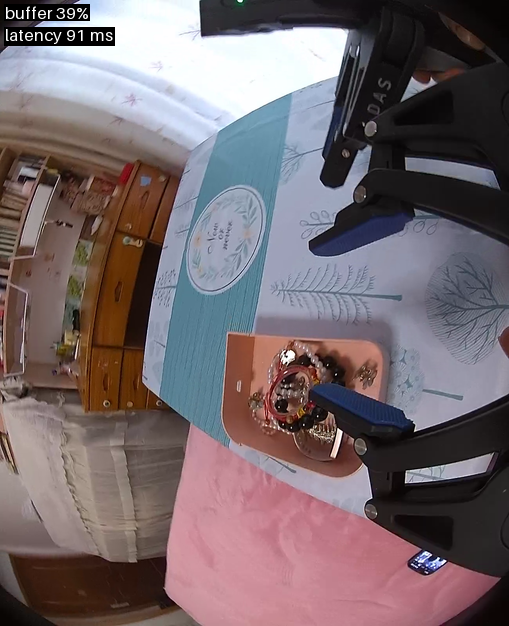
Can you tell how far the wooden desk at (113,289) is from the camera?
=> 948 millimetres
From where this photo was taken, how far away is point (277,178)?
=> 331 millimetres
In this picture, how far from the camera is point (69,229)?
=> 1160 millimetres
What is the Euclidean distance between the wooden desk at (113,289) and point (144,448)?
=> 815 millimetres
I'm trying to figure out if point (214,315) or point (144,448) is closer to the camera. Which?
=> point (214,315)
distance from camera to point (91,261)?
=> 1207 millimetres
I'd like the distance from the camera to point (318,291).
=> 265 millimetres
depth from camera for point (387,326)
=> 204 millimetres
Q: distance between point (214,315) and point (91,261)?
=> 1257 millimetres
